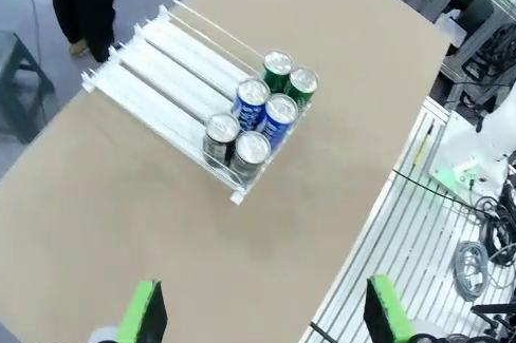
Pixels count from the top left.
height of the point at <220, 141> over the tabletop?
0.126 meters

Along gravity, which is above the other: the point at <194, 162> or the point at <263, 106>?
The point at <263, 106>

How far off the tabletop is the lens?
0.646 meters

